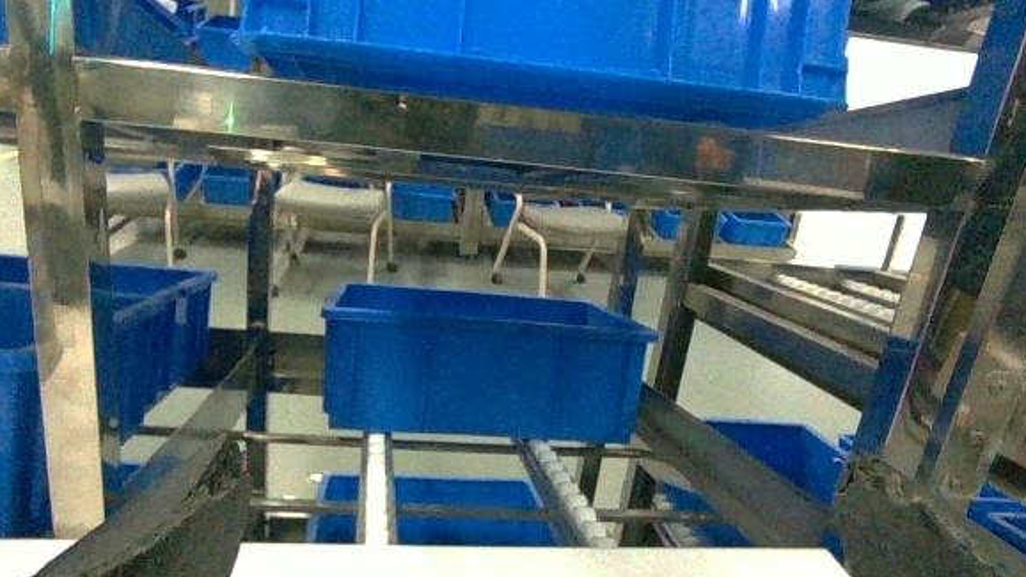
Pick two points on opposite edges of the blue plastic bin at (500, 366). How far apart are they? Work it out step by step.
Actual size ~ 45.1 cm
Edges: (326, 354), (639, 376)
Apparent size = sqrt((639 - 326)**2 + (376 - 354)**2) = 314 px
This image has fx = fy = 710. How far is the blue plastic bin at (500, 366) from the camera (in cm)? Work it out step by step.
Depth = focal length * actual size / apparent size = 710 * 45.1 / 314 = 102.0 cm
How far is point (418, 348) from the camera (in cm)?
98.5
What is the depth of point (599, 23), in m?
0.456
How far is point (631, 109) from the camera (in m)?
0.501
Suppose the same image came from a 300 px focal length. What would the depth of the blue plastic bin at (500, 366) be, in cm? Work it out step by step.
Depth = focal length * actual size / apparent size = 300 * 45.1 / 314 = 43.1 cm
